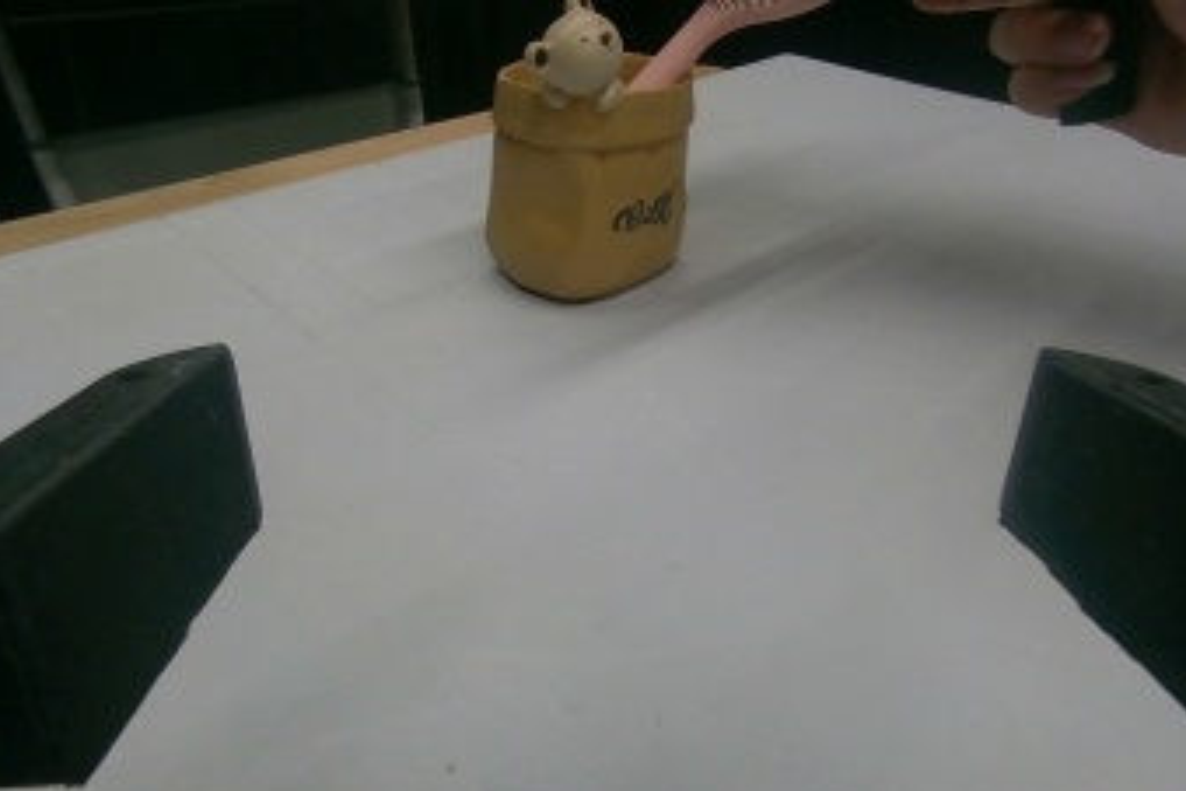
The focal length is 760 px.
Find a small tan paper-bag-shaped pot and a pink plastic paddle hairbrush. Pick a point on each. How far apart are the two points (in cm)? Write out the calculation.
Small tan paper-bag-shaped pot: at (589, 166), depth ≈ 26.7 cm
Pink plastic paddle hairbrush: at (676, 61), depth ≈ 28.2 cm
Gap in the image plane ≈ 5.5 cm
Depth gap = 28.2 - 26.7 = 1.5 cm
Straight-line distance = √(gap in the image plane² + depth gap²) = √(5.5² + 1.5²) = 5.7 cm
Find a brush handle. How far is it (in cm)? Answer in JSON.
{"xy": [1107, 99], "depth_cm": 27.8}
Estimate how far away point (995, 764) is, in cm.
15.0
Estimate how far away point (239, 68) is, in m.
1.558
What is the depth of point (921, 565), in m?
0.193
